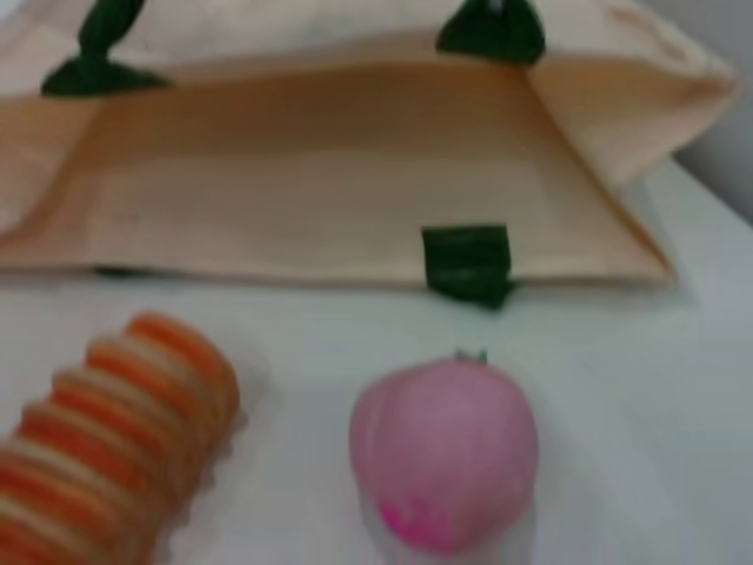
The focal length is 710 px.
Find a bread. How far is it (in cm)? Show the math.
Location: (106, 434)
Opposite edges: (29, 405), (185, 501)
Size in the image = √((185 − 29)² + (501 − 405)²) = 183 px
Physical size ≈ 5.8 cm
Depth = focal length × physical size ÷ size in the image = 710 × 5.8 ÷ 183 = 22.5 cm
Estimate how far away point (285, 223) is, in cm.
32.6
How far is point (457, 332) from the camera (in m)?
0.29
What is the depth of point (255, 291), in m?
0.30
